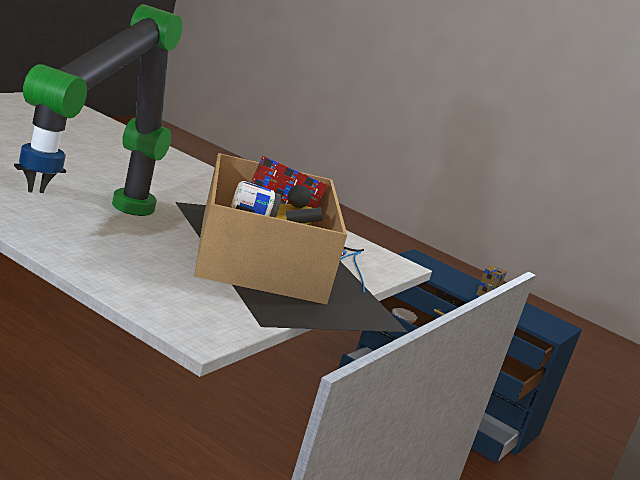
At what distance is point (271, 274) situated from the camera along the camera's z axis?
6.413 feet

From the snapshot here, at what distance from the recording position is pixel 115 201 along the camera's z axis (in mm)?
2191

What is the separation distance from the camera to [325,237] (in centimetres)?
193.2

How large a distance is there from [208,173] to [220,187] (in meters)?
0.382

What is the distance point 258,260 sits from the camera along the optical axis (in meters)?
1.941

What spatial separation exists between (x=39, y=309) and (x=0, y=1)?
2.575 m

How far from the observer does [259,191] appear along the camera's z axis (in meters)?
2.036

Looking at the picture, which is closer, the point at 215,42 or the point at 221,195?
the point at 221,195

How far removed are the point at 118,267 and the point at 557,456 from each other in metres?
2.322

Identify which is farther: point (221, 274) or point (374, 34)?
point (374, 34)

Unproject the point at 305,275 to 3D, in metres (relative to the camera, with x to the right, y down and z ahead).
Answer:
(-0.032, 0.078, 1.961)

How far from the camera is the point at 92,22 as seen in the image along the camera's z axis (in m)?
5.982

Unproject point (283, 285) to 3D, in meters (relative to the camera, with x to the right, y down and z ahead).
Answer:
(-0.080, 0.100, 1.966)

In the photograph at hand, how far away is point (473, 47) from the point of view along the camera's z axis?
5.278 meters

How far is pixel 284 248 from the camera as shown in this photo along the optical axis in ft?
6.347

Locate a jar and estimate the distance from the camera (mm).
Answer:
(256,199), 2025 mm

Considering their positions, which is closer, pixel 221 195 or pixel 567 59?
pixel 221 195

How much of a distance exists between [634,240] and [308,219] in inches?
132.47

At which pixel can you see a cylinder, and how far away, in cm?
(305, 215), 203.5 cm
